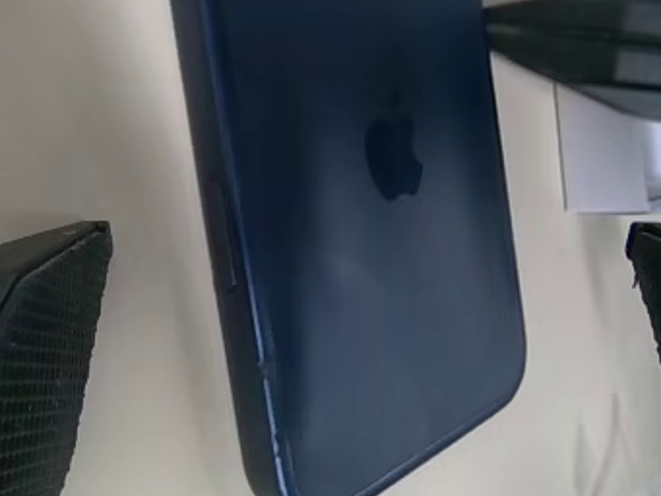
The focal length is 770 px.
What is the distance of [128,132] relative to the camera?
105mm

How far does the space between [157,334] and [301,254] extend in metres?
0.03

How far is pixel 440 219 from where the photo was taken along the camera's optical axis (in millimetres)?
151

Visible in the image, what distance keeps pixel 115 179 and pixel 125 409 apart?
3.2 cm

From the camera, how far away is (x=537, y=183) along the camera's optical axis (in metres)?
0.19

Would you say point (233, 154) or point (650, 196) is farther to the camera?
point (650, 196)

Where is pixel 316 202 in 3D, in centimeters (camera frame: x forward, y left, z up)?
(12.4, 0.2, 0.8)

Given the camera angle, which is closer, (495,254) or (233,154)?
(233,154)

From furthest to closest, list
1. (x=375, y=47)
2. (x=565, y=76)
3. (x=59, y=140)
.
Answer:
1. (x=565, y=76)
2. (x=375, y=47)
3. (x=59, y=140)

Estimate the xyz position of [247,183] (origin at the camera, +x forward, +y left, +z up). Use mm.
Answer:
(113, 12, 10)

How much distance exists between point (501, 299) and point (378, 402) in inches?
1.78

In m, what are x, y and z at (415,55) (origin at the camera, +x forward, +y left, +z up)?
(0.144, -0.016, 0.037)

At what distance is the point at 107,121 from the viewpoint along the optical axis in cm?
10.3

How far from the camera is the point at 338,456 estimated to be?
0.13m

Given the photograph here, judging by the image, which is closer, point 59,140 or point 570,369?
point 59,140

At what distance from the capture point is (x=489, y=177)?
163mm

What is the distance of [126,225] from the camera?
106 millimetres

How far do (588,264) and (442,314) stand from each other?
0.07 m

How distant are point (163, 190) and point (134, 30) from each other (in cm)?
2.3

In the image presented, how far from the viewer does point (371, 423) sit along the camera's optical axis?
0.446 ft

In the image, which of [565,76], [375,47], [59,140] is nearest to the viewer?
[59,140]

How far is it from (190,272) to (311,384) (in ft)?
0.09

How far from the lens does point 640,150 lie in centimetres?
19.2
